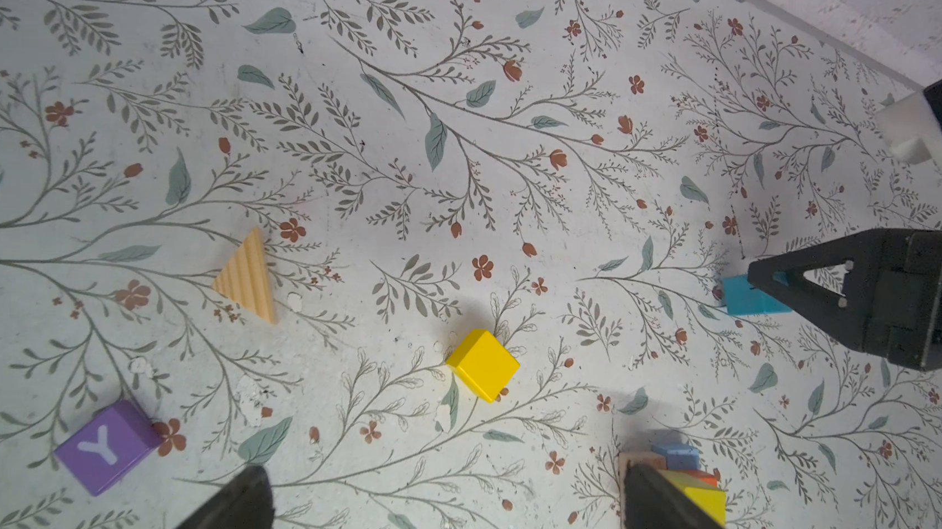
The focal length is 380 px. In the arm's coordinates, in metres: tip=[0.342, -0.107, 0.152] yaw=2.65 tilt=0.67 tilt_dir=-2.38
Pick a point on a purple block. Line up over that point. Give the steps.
Purple block: pixel (118, 437)
Going straight down, the gripper lands at: (391, 399)
Error right in the image ≈ -0.138 m
Error up in the image ≈ -0.011 m
Image right, in the arm's axes = (cos(yaw), sin(yaw)) = (cos(2.65), sin(2.65)) = (-0.882, 0.472)
Image up, in the arm's axes = (-sin(yaw), cos(yaw)) = (-0.472, -0.882)
Move = error right × image right + error up × image up = -0.138 × (-0.882, 0.472) + (-0.011) × (-0.472, -0.882) = (0.127, -0.055) m
Target = tip + move = (0.342, -0.107) + (0.127, -0.055) = (0.469, -0.162) m
Distance to move = √(0.127² + (-0.055)²) = 0.138 m
Already lined up (within 0.02 m)? 0.138 ≥ 0.02, so no
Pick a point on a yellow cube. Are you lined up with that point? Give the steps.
Yellow cube: pixel (481, 361)
Going straight down, the gripper lands at: (391, 399)
Error right in the image ≈ 0.050 m
Error up in the image ≈ 0.022 m
Image right, in the arm's axes = (cos(yaw), sin(yaw)) = (cos(2.65), sin(2.65)) = (-0.882, 0.472)
Image up, in the arm's axes = (-sin(yaw), cos(yaw)) = (-0.472, -0.882)
Move = error right × image right + error up × image up = 0.050 × (-0.882, 0.472) + 0.022 × (-0.472, -0.882) = (-0.054, 0.004) m
Target = tip + move = (0.342, -0.107) + (-0.054, 0.004) = (0.288, -0.103) m
Distance to move = √((-0.054)² + 0.004²) = 0.054 m
Lined up (within 0.02 m)? 0.054 ≥ 0.02, so no
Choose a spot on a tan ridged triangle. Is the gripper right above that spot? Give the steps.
Tan ridged triangle: pixel (240, 282)
Going straight down, the gripper lands at: (391, 399)
Error right in the image ≈ -0.088 m
Error up in the image ≈ 0.065 m
Image right, in the arm's axes = (cos(yaw), sin(yaw)) = (cos(2.65), sin(2.65)) = (-0.882, 0.472)
Image up, in the arm's axes = (-sin(yaw), cos(yaw)) = (-0.472, -0.882)
Move = error right × image right + error up × image up = -0.088 × (-0.882, 0.472) + 0.065 × (-0.472, -0.882) = (0.047, -0.099) m
Target = tip + move = (0.342, -0.107) + (0.047, -0.099) = (0.389, -0.206) m
Distance to move = √(0.047² + (-0.099)²) = 0.110 m
Lined up (within 0.02 m)? 0.110 ≥ 0.02, so no
